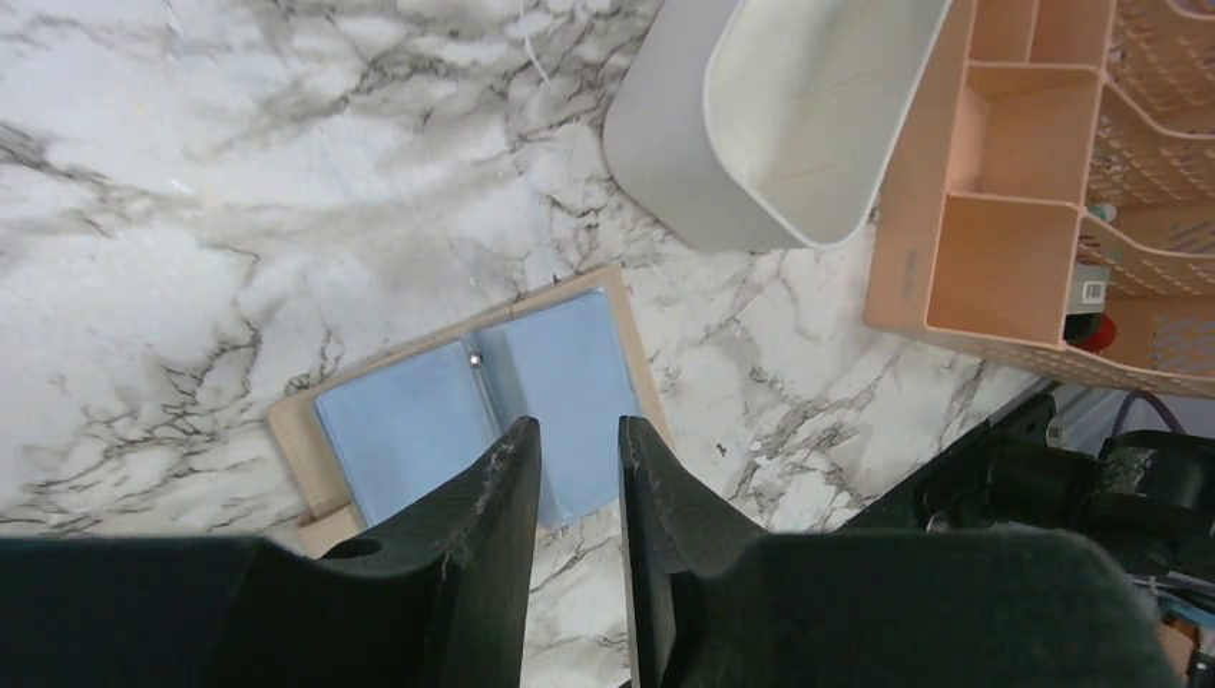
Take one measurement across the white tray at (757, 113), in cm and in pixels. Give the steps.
Physical span ≈ 13.2 cm
Edge pixels: (605, 125), (900, 125)
Span in pixels = 900 - 605 = 295 px
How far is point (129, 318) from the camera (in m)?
0.20
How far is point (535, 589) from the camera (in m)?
0.29
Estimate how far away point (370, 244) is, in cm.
23.7
